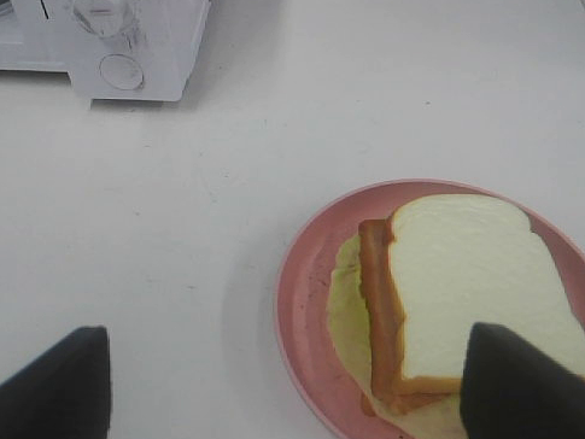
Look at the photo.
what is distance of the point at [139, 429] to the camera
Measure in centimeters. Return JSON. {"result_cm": 34.8}
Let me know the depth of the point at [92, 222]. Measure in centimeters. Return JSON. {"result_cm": 45.0}
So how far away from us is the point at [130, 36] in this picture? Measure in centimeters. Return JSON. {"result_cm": 47.0}
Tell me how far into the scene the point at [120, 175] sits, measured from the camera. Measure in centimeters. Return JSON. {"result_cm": 48.1}
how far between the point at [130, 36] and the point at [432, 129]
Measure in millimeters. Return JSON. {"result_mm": 259}
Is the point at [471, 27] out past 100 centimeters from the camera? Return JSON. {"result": false}
